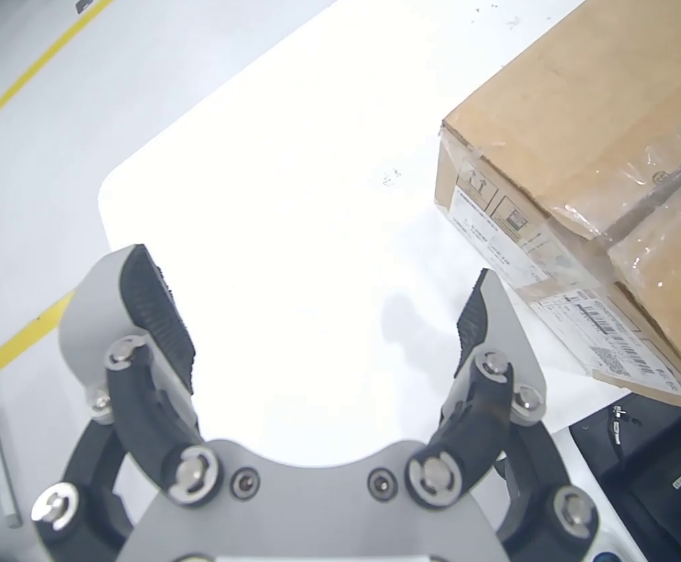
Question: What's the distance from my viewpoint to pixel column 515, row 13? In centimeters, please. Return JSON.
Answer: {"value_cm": 37.2}

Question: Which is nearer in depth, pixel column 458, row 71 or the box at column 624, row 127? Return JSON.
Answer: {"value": "box at column 624, row 127"}

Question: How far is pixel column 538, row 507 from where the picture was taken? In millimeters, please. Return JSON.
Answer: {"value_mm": 71}

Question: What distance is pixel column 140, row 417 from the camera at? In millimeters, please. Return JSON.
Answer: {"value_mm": 67}

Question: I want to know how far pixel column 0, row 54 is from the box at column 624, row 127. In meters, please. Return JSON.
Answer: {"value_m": 3.006}

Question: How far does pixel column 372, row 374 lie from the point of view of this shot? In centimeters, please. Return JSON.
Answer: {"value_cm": 37.0}

